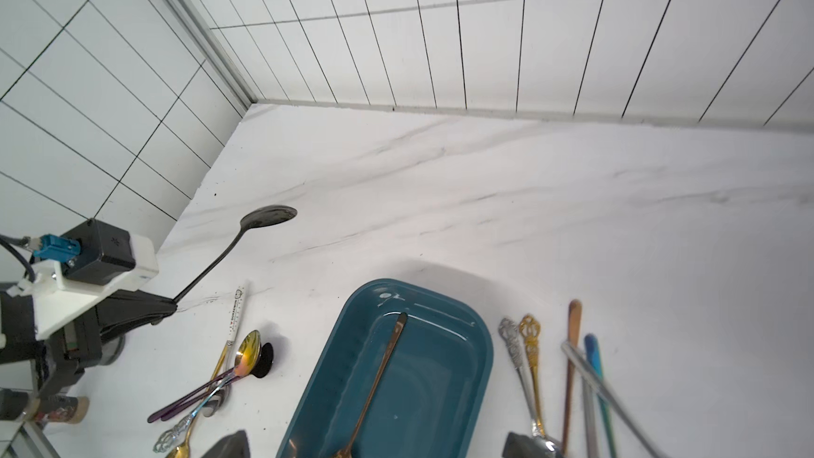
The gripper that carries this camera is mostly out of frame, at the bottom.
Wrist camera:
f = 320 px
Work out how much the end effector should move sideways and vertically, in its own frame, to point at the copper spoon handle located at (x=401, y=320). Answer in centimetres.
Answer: 3.0 cm to the right, then 13.8 cm down
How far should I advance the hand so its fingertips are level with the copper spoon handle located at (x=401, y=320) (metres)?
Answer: approximately 0.265 m
